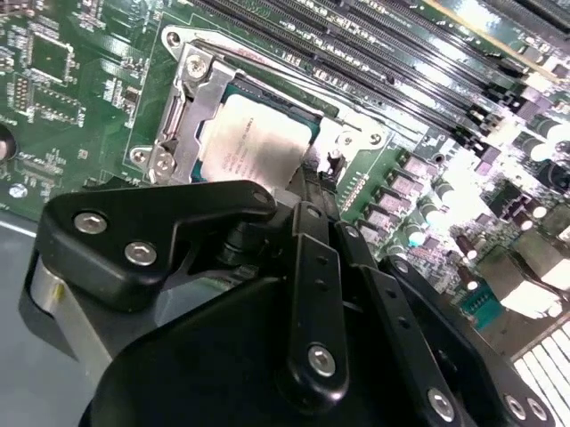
**The cpu cover near (191, 106) and pixel (120, 164): distance?**
about 50 mm

**How far do you reckon pixel (355, 17) is from pixel (374, 265)?**
about 93 mm

**What's the camera's distance to pixel (313, 194)?**
about 138 mm

**What's the length of the vector from pixel (313, 194) to pixel (424, 176)?**
about 63 mm

**How far is pixel (424, 176) from where the picture was taken?**
about 167 mm

